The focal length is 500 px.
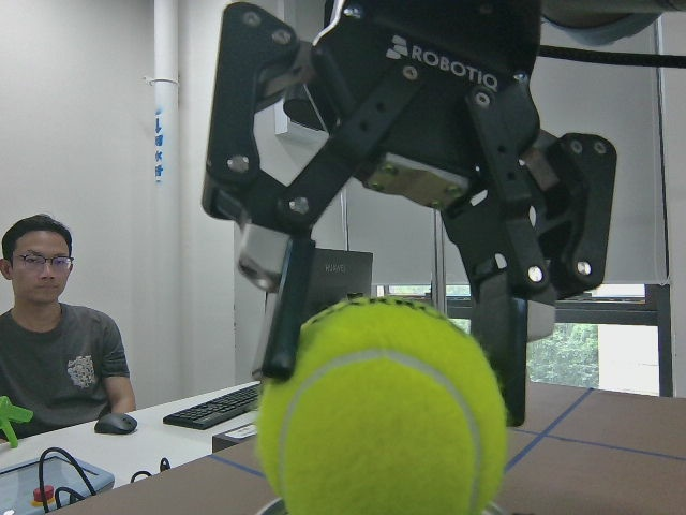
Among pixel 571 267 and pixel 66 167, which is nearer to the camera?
pixel 571 267

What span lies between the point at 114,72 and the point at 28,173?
728 mm

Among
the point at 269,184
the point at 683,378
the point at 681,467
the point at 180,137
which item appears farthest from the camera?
the point at 180,137

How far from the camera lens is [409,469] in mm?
115

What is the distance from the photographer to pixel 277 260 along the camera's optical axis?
13.7 cm

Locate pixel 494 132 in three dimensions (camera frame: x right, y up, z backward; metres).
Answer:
(0.049, 0.041, -0.159)

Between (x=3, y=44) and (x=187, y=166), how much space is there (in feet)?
3.153

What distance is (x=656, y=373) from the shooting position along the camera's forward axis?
2.411 metres

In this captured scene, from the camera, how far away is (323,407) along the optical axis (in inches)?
4.67

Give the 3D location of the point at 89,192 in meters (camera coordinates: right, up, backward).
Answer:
(-1.303, 0.344, -2.555)

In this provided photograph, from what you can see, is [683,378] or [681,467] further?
[683,378]

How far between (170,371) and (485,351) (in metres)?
2.665

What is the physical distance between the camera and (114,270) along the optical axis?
2646mm

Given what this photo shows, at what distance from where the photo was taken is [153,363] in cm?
263.0

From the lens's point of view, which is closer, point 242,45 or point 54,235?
point 242,45

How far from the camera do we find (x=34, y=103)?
7.769ft

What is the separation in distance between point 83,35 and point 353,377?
3.014 metres

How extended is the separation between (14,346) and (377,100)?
1655 mm

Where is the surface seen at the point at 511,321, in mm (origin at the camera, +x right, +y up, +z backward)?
(54, -20, -159)

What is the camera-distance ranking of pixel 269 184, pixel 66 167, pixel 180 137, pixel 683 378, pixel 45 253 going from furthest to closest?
1. pixel 180 137
2. pixel 66 167
3. pixel 683 378
4. pixel 45 253
5. pixel 269 184

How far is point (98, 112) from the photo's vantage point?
2.597 meters

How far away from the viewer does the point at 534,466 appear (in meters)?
0.723

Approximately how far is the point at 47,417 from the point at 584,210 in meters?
1.651
